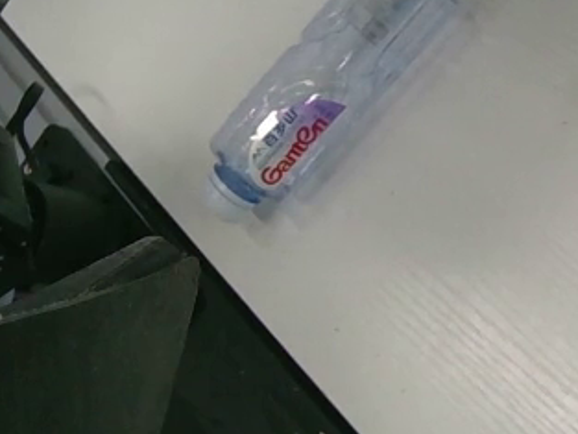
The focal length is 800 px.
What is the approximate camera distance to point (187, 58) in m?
0.555

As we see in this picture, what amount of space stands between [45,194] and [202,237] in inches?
3.75

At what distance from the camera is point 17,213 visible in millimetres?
461

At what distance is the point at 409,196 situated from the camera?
435mm

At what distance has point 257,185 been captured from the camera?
1.457 feet

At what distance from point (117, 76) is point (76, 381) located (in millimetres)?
508

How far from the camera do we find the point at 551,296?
0.378 m

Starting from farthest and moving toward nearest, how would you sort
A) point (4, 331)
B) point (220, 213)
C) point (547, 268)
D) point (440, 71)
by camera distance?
point (220, 213), point (440, 71), point (547, 268), point (4, 331)

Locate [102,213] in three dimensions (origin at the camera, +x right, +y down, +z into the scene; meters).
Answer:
(-0.116, -0.004, 0.542)

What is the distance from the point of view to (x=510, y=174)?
1.313 ft

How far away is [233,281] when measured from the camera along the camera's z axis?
19.57 inches

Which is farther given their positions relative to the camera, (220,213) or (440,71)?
(220,213)

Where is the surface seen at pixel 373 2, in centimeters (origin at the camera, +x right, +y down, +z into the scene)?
(4.6, -11.6, 42.2)

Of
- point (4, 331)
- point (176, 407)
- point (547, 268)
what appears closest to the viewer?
point (4, 331)

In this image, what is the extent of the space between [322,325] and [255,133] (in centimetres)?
11.3

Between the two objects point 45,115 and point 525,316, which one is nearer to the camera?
point 525,316

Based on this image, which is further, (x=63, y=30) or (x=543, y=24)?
(x=63, y=30)

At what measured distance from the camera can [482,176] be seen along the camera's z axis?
41.0 centimetres

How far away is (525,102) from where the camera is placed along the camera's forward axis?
0.402 meters

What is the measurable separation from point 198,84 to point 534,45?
235 millimetres

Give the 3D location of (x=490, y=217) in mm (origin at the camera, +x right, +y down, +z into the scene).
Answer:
(105, 0, 403)

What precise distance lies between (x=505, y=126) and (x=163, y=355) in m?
0.304

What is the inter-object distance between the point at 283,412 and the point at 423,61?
212 millimetres
